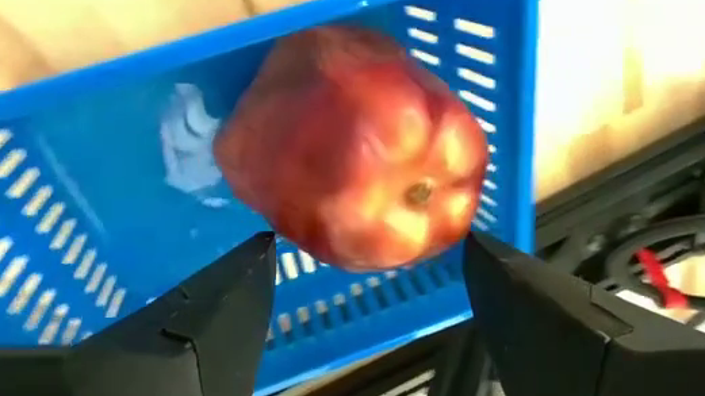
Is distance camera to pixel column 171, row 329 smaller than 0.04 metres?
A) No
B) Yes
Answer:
A
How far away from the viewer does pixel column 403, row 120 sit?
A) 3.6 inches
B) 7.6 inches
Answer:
A
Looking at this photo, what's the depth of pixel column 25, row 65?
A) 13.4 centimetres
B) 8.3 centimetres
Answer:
A
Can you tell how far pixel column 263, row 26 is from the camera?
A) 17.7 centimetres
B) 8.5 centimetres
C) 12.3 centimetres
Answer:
B
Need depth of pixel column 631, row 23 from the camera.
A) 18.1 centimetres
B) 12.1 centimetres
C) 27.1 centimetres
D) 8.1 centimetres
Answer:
A
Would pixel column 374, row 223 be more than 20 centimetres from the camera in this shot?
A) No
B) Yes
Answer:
A
